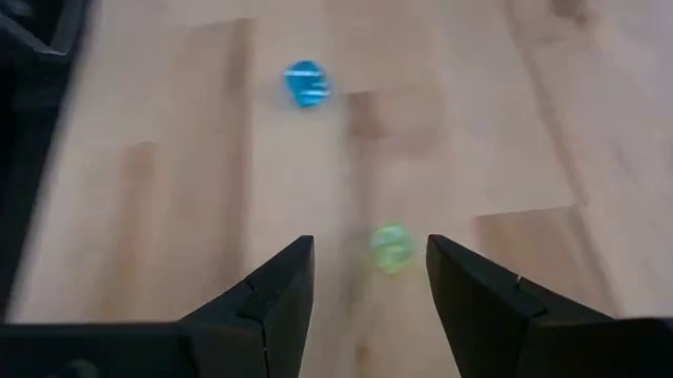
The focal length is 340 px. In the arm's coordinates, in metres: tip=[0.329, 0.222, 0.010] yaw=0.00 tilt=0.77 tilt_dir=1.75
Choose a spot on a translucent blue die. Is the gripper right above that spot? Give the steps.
Translucent blue die: pixel (307, 82)
Where the gripper would land: (379, 255)
Error right in the picture: about -0.026 m
Error up in the picture: about 0.069 m
Picture right, in the arm's axes = (cos(yaw), sin(yaw)) = (cos(0.00), sin(0.00)) = (1.000, 0.000)
Picture up, in the arm's axes = (-sin(yaw), cos(yaw)) = (0.000, 1.000)
Move = error right * picture right + error up * picture up = -0.026 * (1.000, 0.000) + 0.069 * (0.000, 1.000) = (-0.026, 0.069) m
Target = tip + move = (0.329, 0.222) + (-0.026, 0.069) = (0.303, 0.291) m
Distance to move = sqrt((-0.026)^2 + 0.069^2) = 0.074 m
Lined up (within 0.02 m)? 0.074 >= 0.02, so no
